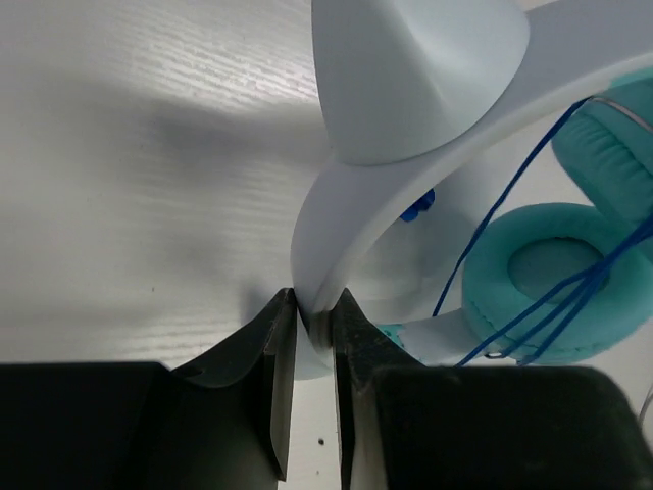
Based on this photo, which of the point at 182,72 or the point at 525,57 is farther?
the point at 182,72

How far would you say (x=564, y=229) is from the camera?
0.168 m

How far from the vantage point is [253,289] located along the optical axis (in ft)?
0.591

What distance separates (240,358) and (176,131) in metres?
0.105

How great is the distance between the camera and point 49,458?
0.029m

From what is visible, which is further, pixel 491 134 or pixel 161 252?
pixel 161 252

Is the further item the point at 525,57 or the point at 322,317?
the point at 322,317

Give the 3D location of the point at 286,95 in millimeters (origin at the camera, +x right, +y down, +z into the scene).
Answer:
(-18, -66, 170)

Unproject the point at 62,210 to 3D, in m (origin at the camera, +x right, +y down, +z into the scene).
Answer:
(-0.093, -0.014, 0.138)

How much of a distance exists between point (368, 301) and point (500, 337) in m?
0.069

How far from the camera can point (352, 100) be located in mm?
89

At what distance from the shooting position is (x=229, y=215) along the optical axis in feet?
0.550

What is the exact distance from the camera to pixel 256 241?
0.176 meters

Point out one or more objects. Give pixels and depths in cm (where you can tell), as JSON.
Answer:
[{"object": "blue cord", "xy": [499, 202]}, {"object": "pale headband", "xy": [352, 199], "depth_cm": 10.2}, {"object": "teal ear cups", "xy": [546, 277], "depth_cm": 16.8}]

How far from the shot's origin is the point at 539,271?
0.556ft

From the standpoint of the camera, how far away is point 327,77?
0.089 m

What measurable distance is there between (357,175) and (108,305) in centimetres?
11.1
